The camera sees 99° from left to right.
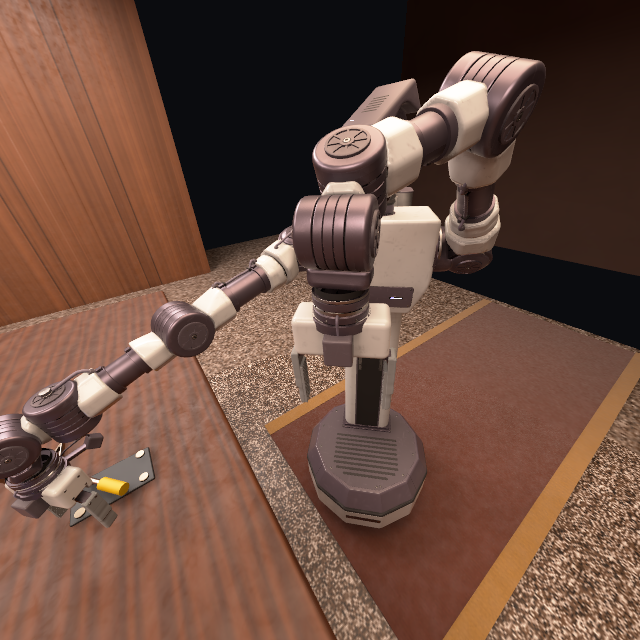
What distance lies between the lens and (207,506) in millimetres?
574

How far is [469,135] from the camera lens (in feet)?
1.020

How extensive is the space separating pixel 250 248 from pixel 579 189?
4628 mm

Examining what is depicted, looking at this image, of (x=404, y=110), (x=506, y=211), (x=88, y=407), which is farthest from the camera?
(x=506, y=211)

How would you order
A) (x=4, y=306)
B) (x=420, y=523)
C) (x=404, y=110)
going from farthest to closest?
(x=4, y=306), (x=420, y=523), (x=404, y=110)

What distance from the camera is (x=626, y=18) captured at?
8.523 ft

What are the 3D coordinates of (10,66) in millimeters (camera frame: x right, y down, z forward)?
(-2572, -2107, 2240)

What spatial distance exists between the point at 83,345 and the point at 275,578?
1.150 m

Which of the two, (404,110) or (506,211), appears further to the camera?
(506,211)

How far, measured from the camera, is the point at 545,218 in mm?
3613

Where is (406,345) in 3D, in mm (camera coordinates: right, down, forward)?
(708, 209, 2206)

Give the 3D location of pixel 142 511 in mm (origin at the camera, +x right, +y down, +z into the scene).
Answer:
(-377, 407, 572)

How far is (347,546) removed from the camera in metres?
1.115

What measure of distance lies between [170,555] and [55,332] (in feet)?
3.947

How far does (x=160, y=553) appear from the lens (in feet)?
1.672

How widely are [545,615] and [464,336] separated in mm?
1664

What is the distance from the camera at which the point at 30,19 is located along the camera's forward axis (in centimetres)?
220.3

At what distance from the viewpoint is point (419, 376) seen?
1.910m

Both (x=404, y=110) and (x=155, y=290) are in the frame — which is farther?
(x=155, y=290)

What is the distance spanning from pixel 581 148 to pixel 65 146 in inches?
217.34

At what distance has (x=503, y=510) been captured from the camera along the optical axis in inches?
47.06

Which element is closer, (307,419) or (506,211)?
(307,419)

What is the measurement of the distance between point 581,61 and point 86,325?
509.2cm
